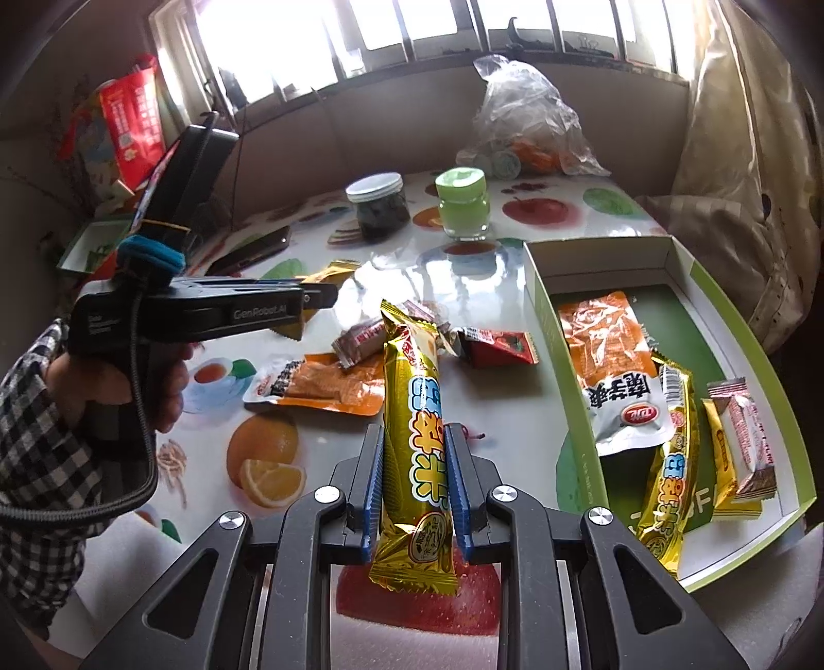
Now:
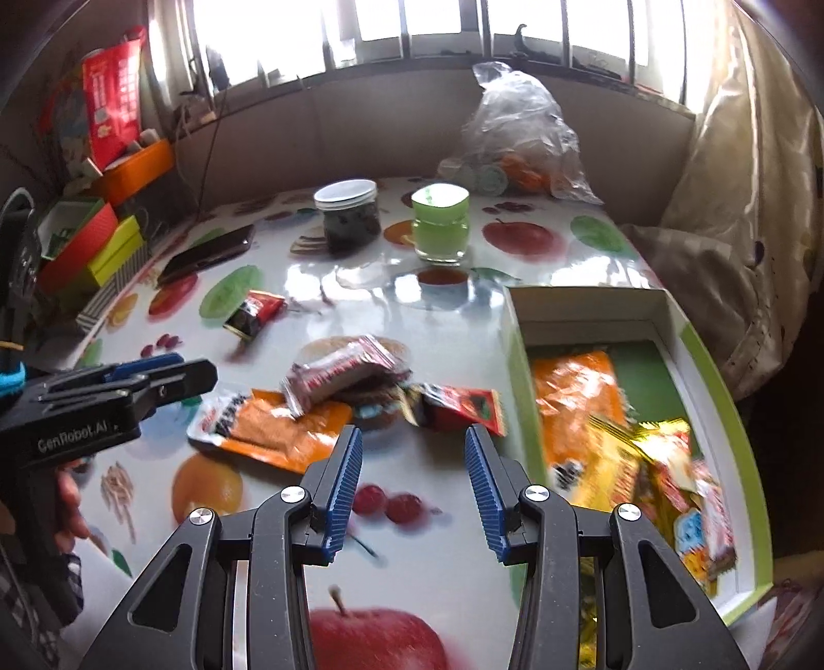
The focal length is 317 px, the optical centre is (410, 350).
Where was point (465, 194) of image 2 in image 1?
[481, 173]
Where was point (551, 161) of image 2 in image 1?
[557, 140]
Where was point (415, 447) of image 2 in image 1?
[459, 382]
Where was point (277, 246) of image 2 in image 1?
[315, 240]
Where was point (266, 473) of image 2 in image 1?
[321, 420]
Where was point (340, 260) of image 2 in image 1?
[375, 244]
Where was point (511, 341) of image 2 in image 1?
[535, 286]
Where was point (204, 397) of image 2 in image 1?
[257, 369]
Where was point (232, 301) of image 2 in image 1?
hidden
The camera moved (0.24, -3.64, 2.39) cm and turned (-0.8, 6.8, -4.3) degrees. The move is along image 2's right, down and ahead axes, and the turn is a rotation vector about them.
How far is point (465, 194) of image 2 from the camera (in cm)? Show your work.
In image 1: (481, 173)
Lens distortion: too large to triangulate
Depth ≈ 26.6 cm
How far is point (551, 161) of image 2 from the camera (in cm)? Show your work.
In image 1: (557, 140)
Lens distortion: too large to triangulate
Depth ≈ 32.2 cm
